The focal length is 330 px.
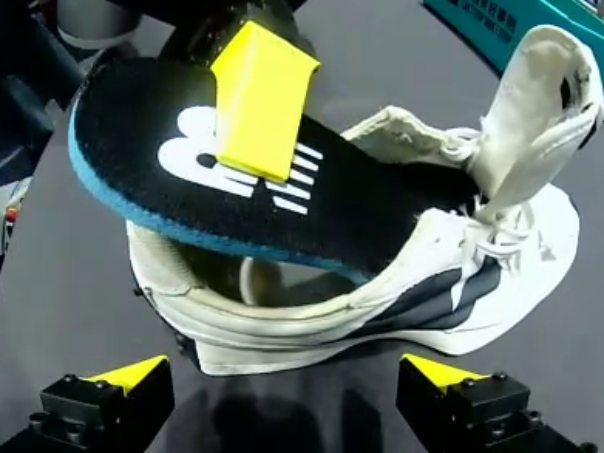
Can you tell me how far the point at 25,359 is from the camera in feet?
0.556

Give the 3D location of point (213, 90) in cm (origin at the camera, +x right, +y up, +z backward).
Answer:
(-2.2, 3.6, -7.8)

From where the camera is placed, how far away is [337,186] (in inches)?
3.67

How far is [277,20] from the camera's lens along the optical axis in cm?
8.1

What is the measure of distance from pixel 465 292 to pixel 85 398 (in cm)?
15.6

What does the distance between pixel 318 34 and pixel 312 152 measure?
401 millimetres

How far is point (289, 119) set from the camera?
0.078m

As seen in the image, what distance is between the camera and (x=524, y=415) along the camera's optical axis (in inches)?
2.41

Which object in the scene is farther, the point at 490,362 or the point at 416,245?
the point at 490,362

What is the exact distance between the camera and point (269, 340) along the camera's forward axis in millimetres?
127

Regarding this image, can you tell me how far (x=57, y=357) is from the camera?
17.4 centimetres

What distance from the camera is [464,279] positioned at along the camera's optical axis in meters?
0.137

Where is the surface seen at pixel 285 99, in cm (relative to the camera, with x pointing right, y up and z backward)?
(-0.4, 3.2, -7.8)

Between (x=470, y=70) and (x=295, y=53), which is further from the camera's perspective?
(x=470, y=70)

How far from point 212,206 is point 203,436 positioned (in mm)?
158

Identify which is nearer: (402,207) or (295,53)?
(295,53)

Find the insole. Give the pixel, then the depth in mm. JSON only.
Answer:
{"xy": [132, 144], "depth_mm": 58}

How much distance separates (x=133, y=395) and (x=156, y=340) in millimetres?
124
